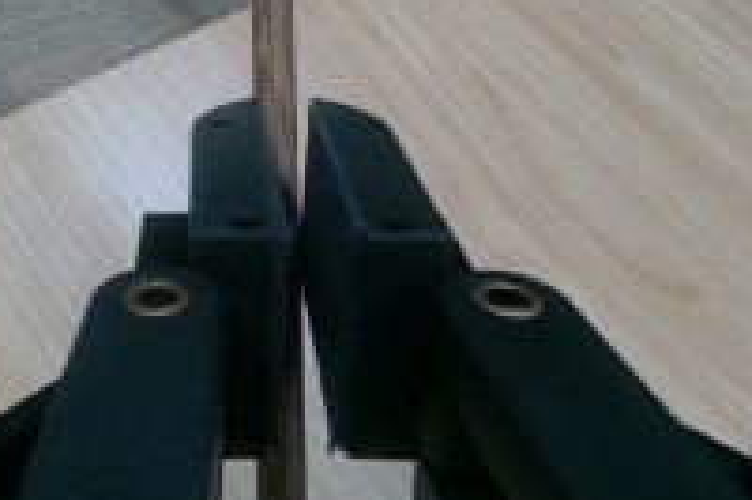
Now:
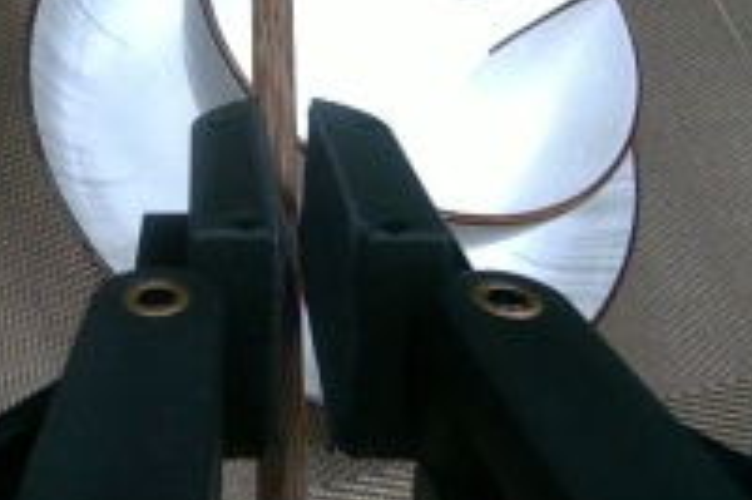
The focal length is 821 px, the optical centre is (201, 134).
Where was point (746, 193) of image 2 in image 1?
out of view
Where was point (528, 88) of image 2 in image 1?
out of view
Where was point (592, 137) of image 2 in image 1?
out of view
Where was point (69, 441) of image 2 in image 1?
on the gripper
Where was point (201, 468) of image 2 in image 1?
on the gripper
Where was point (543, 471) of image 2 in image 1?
on the gripper
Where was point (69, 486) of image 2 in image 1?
on the gripper
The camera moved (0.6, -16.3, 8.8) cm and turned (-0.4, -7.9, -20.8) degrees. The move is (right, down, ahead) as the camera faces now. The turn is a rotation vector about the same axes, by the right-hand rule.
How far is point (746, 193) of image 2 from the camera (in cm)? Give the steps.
In image 1: out of view, so can't triangulate
Estimated depth ≈ 29.0 cm
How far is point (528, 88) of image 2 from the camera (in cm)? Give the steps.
In image 1: out of view, so can't triangulate
Estimated depth ≈ 21.6 cm
